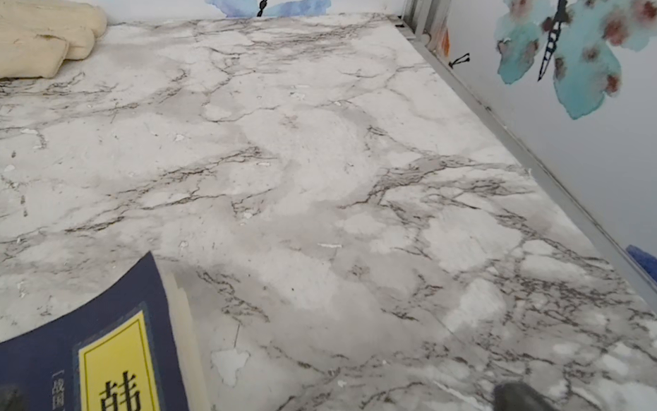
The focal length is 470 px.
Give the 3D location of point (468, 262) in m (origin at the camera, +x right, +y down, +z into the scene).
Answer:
(0.071, 0.026, 0.274)

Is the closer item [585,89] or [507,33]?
[585,89]

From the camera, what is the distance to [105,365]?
0.538 ft

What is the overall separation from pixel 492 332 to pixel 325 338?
0.260 ft

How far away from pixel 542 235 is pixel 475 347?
0.307ft

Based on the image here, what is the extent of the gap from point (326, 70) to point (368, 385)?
0.25 m

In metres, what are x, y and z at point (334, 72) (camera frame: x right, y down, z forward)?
(0.003, -0.104, 0.393)

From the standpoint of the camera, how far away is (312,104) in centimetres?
35.1

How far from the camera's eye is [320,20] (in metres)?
0.46

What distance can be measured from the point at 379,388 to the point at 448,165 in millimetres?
159

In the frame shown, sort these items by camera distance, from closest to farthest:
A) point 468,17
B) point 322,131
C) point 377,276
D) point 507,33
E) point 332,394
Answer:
1. point 332,394
2. point 377,276
3. point 322,131
4. point 507,33
5. point 468,17

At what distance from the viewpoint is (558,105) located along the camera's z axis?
1.332ft

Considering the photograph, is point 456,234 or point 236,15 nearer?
point 456,234

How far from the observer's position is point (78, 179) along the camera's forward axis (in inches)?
10.14

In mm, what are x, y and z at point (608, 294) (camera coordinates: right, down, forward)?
(140, 40, 278)

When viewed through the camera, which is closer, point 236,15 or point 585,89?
point 585,89

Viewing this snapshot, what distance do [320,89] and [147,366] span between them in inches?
10.20

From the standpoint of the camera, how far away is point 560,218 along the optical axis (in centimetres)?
31.4

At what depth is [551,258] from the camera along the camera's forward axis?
0.947 feet

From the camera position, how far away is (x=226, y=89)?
0.35m

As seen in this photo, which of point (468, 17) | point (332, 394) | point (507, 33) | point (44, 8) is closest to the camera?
point (332, 394)

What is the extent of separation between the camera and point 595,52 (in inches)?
14.60

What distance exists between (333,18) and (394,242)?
277 mm
